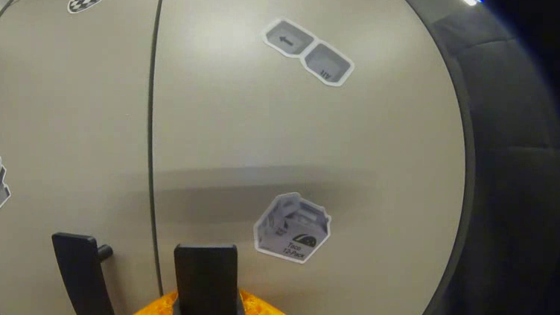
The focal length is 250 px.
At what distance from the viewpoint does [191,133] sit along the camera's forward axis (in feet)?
0.509

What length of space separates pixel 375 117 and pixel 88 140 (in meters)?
0.232

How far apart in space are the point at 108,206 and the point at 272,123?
14.3cm

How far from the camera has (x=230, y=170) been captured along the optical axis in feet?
0.516

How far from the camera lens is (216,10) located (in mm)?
165

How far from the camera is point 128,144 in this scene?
152 mm

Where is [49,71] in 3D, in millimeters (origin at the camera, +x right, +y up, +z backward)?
(-204, 110, -135)

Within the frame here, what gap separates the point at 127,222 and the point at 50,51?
219 mm

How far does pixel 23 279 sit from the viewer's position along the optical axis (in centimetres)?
10.3

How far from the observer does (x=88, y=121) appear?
0.483 feet

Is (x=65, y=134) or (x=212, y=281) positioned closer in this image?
(x=212, y=281)

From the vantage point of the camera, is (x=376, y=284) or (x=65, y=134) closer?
(x=65, y=134)

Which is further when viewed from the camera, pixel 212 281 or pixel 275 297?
pixel 275 297

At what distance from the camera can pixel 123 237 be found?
14.4 centimetres

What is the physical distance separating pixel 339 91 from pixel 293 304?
0.635 ft

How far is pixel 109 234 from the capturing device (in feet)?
0.464

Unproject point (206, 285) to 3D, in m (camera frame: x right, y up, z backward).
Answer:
(-0.033, -0.072, -0.099)

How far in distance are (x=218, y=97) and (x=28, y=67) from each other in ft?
0.699

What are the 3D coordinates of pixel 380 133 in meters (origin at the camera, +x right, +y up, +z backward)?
(0.084, 0.024, -0.185)

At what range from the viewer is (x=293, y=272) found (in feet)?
0.532

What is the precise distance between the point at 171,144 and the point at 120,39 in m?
0.132
